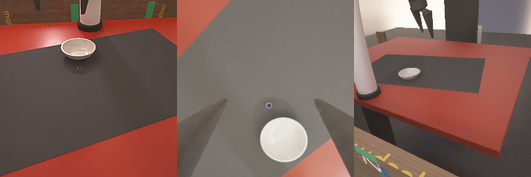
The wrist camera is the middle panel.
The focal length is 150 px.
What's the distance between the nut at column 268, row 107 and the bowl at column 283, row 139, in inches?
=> 3.3 in
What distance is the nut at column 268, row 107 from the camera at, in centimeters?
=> 32.4 cm
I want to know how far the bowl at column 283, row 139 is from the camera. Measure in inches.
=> 13.0 in
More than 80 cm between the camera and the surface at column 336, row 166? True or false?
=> False
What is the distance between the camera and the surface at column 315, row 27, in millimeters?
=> 293 mm
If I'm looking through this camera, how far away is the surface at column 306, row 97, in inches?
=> 12.4 in
